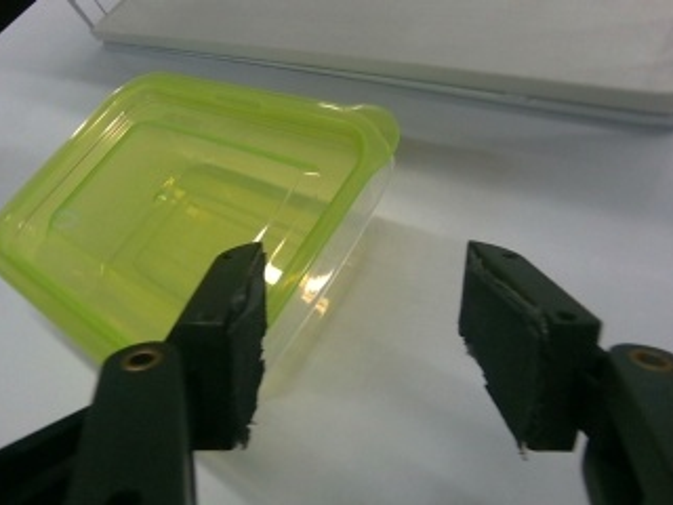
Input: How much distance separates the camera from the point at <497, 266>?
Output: About 3.6 inches from the camera.
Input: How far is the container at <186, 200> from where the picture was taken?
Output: The depth is 8.1 inches.
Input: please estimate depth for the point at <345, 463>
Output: That's 5.7 inches.
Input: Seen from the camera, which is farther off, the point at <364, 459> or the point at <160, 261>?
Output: Probably the point at <160, 261>.
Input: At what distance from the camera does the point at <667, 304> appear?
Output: 5.5 inches.
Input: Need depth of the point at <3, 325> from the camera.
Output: Estimated at 9.1 inches.
